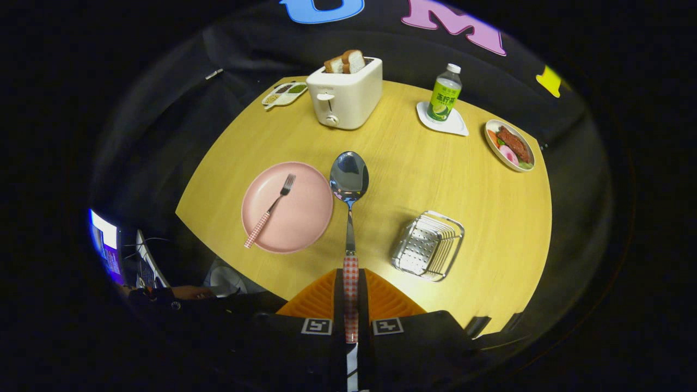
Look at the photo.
**What's nearer the camera in this picture, the surface at (364, 244) or the surface at (399, 103)?**
the surface at (364, 244)

**Between the surface at (342, 205) and the surface at (211, 229), what's the distance?**
approximately 36.4 cm

**Can you see whether the surface at (322, 286) or the surface at (309, 101) is farther from the camera?**
the surface at (309, 101)

**Check: the surface at (342, 205) nearer than 25 cm to camera?**
no

**Quick one: the surface at (211, 229) nearer the lens than the surface at (416, 273)?**
no

